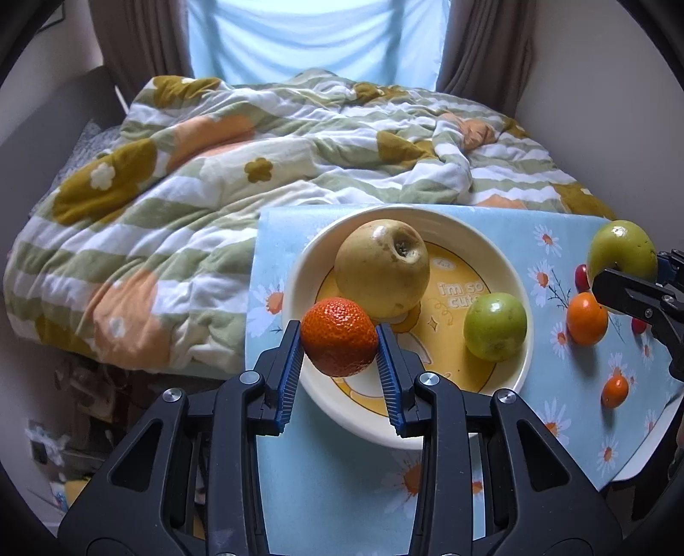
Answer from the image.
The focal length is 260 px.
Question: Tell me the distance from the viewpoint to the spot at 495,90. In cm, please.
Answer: Around 103.8 cm.

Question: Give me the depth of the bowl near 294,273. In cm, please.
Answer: It's roughly 19.1 cm from the lens.

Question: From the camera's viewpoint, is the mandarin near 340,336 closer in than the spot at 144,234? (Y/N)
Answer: Y

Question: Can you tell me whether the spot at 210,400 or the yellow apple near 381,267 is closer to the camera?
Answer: The spot at 210,400 is closer to the camera.

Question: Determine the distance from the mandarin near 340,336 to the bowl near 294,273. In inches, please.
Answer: It's about 3.9 in.

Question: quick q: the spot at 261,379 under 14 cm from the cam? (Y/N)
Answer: Y

